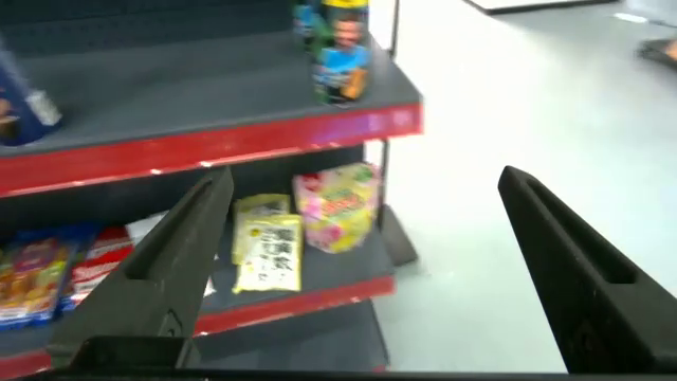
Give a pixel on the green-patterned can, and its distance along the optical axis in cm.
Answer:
[341,53], 39.8 cm

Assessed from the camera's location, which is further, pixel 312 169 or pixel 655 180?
pixel 655 180

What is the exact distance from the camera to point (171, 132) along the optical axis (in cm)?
40.9

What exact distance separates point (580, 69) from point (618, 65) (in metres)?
0.32

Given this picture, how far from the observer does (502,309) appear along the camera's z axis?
1.27 m

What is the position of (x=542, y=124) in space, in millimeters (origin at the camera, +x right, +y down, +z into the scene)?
(1192, -383, 2056)

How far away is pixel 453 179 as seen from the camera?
5.698 feet

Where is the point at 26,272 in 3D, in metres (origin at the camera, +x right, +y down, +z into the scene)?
(-0.646, 0.172, 0.729)

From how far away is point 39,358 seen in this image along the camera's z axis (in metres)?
0.66

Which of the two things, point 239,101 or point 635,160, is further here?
point 635,160

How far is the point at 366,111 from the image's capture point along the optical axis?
1.462 feet

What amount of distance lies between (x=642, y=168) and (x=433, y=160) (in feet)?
3.56

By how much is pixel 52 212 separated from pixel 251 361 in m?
0.64

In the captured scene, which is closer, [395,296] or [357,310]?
[357,310]

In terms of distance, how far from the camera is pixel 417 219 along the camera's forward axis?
1556 mm

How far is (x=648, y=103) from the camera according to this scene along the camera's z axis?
7.312 ft

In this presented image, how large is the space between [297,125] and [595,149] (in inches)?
82.38

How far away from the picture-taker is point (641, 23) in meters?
3.04
